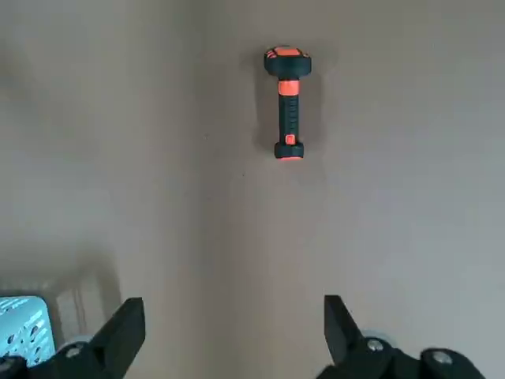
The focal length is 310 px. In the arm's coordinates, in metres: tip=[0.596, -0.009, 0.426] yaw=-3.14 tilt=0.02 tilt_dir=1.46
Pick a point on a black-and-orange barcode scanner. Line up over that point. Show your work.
Black-and-orange barcode scanner: at (288, 63)
Going straight down, the gripper lands at: (250, 190)
Gap right in the picture ≈ 0.059 m
Gap up in the picture ≈ 0.202 m
Picture right, in the arm's axes = (cos(yaw), sin(yaw)) = (cos(-3.14), sin(-3.14)) = (-1.000, -0.002)
Picture up, in the arm's axes = (-sin(yaw), cos(yaw)) = (0.002, -1.000)
Move = gap right × picture right + gap up × picture up = 0.059 × (-1.000, -0.002) + 0.202 × (0.002, -1.000) = (-0.059, -0.202) m
Goal = tip + move = (0.596, -0.009) + (-0.059, -0.202) = (0.537, -0.211) m
Distance to move = √((-0.059)² + (-0.202)²) = 0.210 m
Lined up already (within 0.02 m)? 0.210 ≥ 0.02, so no
